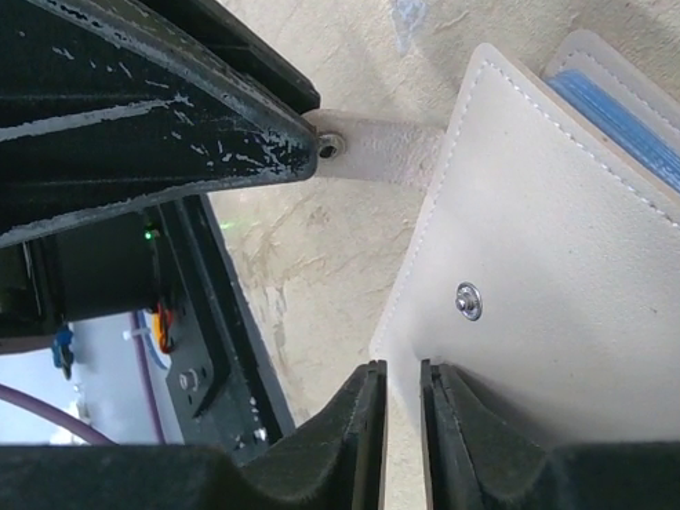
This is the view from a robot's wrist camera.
Question: What is the direct line distance between the spot at <483, 72> and the spot at <500, 268>?
[a] 1 cm
[b] 4 cm
[c] 2 cm
Answer: [b]

Question: whats closer to the camera the spot at <483, 72> or the spot at <308, 331>
[a] the spot at <483, 72>
[b] the spot at <308, 331>
Answer: [a]

Question: Does the spot at <309, 211> sit beyond the 12 cm mark from the camera?
[a] No
[b] Yes
Answer: [b]

Question: How far does the spot at <195, 95> sit from the spot at <309, 211>?
[a] 22 cm
[b] 37 cm
[c] 13 cm
[d] 62 cm
Answer: [c]

Question: how far is the spot at <148, 386> from the spot at <384, 110> in real life
[a] 38 cm
[b] 11 cm
[c] 71 cm
[d] 20 cm
Answer: [a]

Question: How far into the scene is the spot at <195, 95>, counting from the camera?
[a] 8 cm
[b] 12 cm
[c] 6 cm
[d] 4 cm
Answer: [b]

